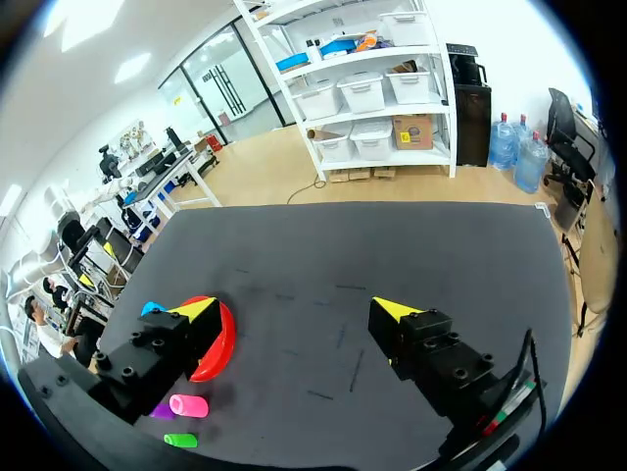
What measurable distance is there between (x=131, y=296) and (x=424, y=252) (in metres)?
0.824

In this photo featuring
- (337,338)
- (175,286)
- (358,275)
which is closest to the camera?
(337,338)

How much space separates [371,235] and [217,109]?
14.240 feet

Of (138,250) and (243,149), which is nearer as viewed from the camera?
(138,250)

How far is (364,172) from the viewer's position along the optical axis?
4.772ft

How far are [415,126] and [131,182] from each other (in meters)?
2.574

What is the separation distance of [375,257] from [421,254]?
74 mm

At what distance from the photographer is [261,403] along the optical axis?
0.683 feet

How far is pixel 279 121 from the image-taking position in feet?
11.017

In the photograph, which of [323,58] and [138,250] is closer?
[323,58]

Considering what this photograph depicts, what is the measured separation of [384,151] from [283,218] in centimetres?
112.0

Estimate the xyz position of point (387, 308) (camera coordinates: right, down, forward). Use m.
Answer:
(0.042, 0.039, 0.090)

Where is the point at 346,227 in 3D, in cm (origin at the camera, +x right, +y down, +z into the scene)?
(8.0, -0.4, 37.1)

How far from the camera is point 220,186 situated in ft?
8.452

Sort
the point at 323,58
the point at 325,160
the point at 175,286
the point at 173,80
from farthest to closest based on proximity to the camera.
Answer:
the point at 173,80
the point at 325,160
the point at 323,58
the point at 175,286

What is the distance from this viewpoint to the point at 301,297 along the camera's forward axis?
1.015 ft

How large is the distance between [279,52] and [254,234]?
140.4 cm

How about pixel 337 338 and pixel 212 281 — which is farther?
pixel 212 281

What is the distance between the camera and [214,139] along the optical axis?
398.3cm

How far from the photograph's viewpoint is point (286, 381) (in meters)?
0.225

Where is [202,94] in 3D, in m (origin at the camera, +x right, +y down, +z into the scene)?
(-2.017, -2.727, 3.190)

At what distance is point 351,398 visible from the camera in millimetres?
182

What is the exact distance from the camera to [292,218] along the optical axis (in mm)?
445
